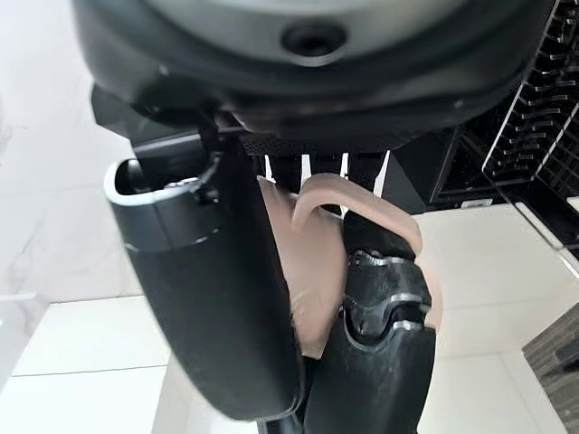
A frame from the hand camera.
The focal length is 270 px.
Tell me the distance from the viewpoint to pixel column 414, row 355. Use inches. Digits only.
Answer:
3
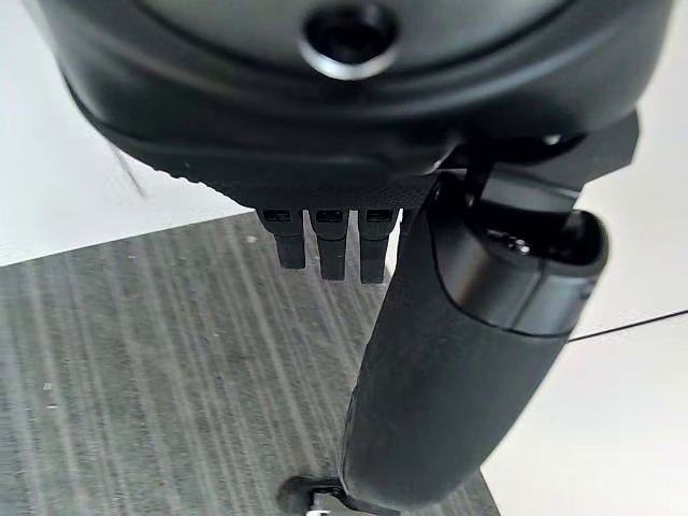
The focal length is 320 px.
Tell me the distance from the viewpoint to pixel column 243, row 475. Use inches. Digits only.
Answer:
19
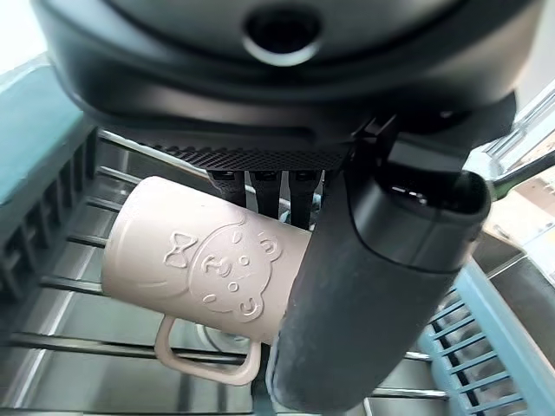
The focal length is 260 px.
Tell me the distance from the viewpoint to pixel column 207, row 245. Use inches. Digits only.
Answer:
4
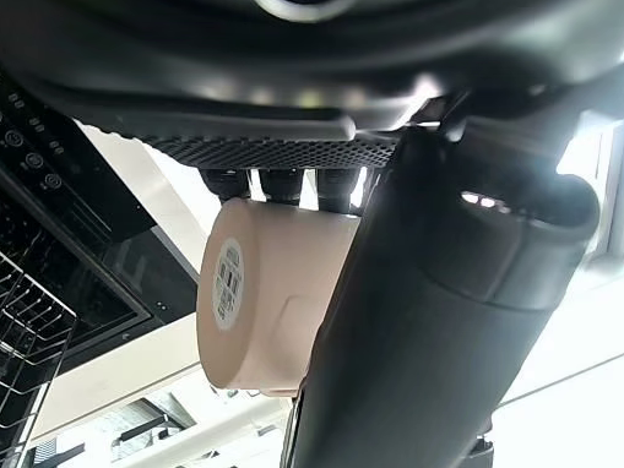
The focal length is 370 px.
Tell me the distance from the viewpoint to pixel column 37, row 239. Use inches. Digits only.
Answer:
18
